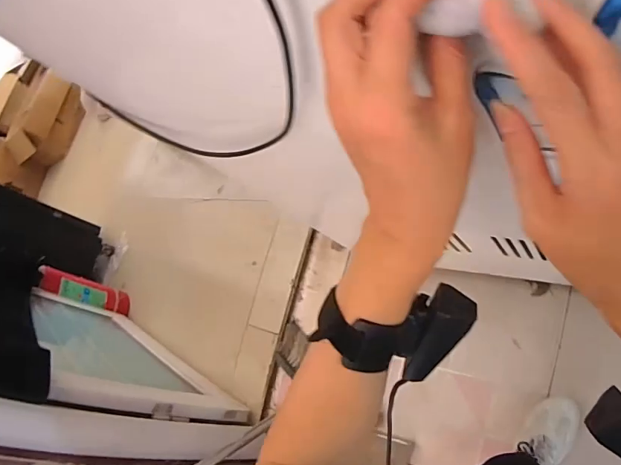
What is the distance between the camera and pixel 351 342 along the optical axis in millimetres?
265

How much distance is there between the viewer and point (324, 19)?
7.56 inches

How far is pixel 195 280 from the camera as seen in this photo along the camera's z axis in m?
1.390

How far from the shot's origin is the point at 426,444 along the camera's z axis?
760mm

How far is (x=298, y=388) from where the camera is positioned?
0.302 metres

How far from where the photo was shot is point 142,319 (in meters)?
1.517

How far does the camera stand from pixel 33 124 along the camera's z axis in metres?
2.269

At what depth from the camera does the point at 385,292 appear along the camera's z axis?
0.836 ft

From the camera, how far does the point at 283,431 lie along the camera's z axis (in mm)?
299
